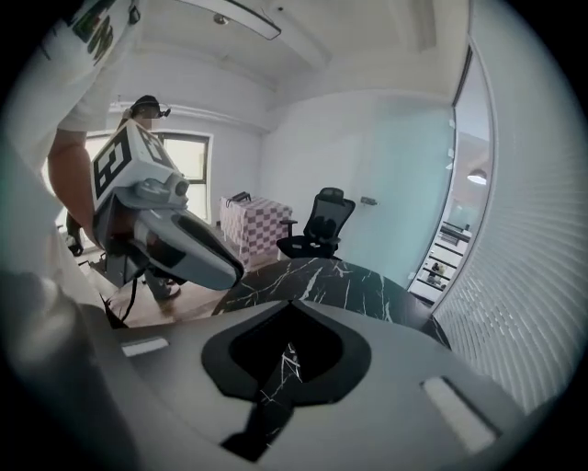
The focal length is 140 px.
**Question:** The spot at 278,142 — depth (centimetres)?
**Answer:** Roughly 230.3 centimetres.

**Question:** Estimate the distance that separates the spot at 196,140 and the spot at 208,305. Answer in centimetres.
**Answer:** It's about 288.9 centimetres.

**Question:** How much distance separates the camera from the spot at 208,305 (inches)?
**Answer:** The depth is 15.2 inches.

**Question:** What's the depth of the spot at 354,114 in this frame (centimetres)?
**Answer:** 140.5 centimetres, roughly.

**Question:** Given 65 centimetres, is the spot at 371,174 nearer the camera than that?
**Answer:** nope

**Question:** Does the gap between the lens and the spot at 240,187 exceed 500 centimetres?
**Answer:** nope

